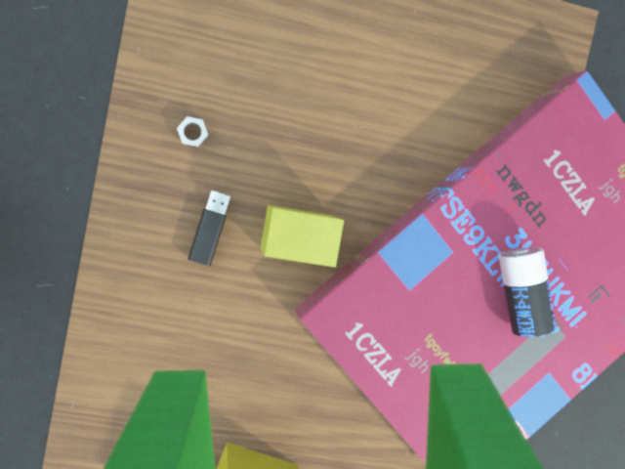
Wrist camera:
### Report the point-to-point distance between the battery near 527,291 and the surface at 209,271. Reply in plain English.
distance from the battery near 527,291 to the surface at 209,271 is roughly 7.7 inches

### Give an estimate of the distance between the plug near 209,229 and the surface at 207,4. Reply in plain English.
The segment joining the plug near 209,229 and the surface at 207,4 has a length of 5.4 inches.

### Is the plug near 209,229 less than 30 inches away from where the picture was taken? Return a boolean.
True

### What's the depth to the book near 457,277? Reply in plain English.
The camera is separated from the book near 457,277 by 15.2 inches.

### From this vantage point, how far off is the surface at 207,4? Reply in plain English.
In camera coordinates, the surface at 207,4 has a depth of 14.7 inches.

